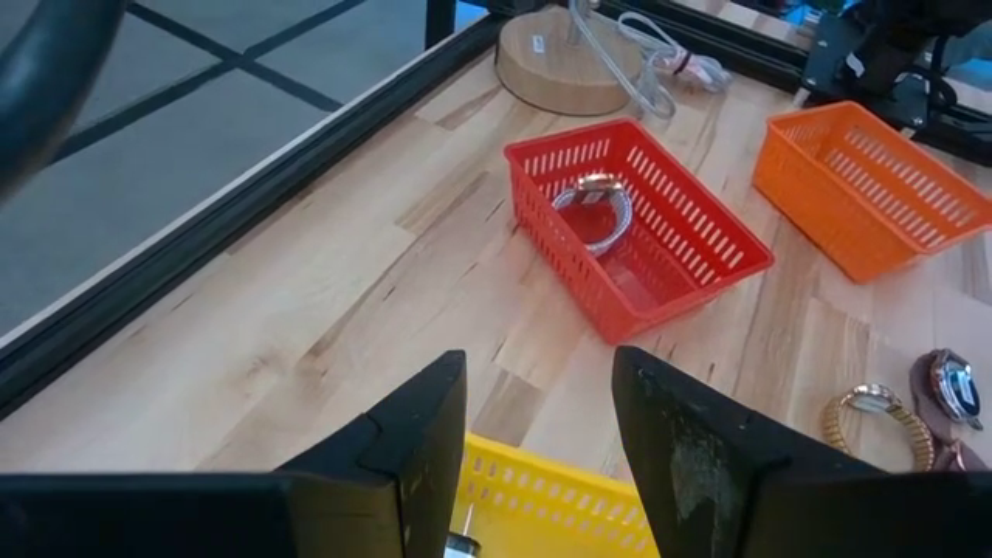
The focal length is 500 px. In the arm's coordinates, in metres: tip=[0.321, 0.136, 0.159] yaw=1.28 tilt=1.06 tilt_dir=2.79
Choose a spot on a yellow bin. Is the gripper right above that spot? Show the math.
Yellow bin: pixel (552, 510)
Spot straight below the gripper: (484, 555)
Error right in the image ≈ 0.029 m
Error up in the image ≈ 0.015 m
Image right, in the arm's axes = (cos(yaw), sin(yaw)) = (cos(1.28), sin(1.28)) = (0.287, 0.958)
Image up, in the arm's axes = (-sin(yaw), cos(yaw)) = (-0.958, 0.287)
Move = error right × image right + error up × image up = 0.029 × (0.287, 0.958) + 0.015 × (-0.958, 0.287) = (-0.006, 0.032) m
New position = tip + move = (0.321, 0.136) + (-0.006, 0.032) = (0.315, 0.168) m
Length of the move = √((-0.006)² + 0.032²) = 0.033 m
Lined up (within 0.02 m)? 0.033 ≥ 0.02, so no
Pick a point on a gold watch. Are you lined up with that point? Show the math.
Gold watch: pixel (870, 397)
Spot straight below the gripper: (484, 555)
Error right in the image ≈ 0.240 m
Error up in the image ≈ 0.093 m
Image right, in the arm's axes = (cos(yaw), sin(yaw)) = (cos(1.28), sin(1.28)) = (0.287, 0.958)
Image up, in the arm's axes = (-sin(yaw), cos(yaw)) = (-0.958, 0.287)
Move = error right × image right + error up × image up = 0.240 × (0.287, 0.958) + 0.093 × (-0.958, 0.287) = (-0.020, 0.257) m
New position = tip + move = (0.321, 0.136) + (-0.020, 0.257) = (0.301, 0.393) m
Length of the move = √((-0.020)² + 0.257²) = 0.258 m
Lined up (within 0.02 m)? 0.258 ≥ 0.02, so no
